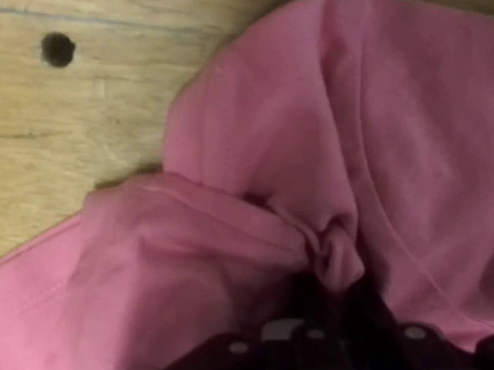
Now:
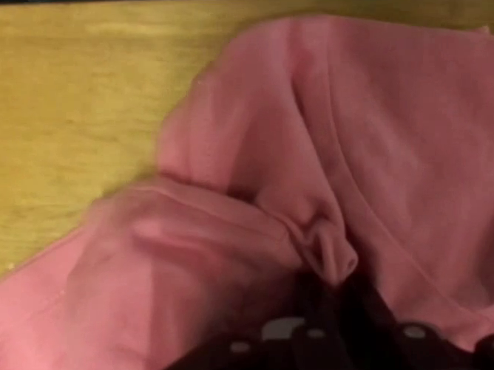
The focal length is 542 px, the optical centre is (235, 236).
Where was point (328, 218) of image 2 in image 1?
moved
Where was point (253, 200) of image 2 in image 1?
moved
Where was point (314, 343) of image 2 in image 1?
on the gripper
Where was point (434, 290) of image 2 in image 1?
moved
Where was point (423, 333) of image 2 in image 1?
on the gripper
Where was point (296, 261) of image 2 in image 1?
moved
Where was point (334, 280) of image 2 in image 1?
moved
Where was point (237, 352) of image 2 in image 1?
on the gripper
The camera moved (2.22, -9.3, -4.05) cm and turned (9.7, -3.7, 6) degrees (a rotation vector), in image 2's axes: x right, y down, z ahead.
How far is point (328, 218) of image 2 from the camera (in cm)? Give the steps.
Same point in image 1: it moved, so can't triangulate
Estimated depth ≈ 15.7 cm
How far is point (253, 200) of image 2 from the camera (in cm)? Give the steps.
Same point in image 1: it moved, so can't triangulate
Estimated depth ≈ 16.1 cm
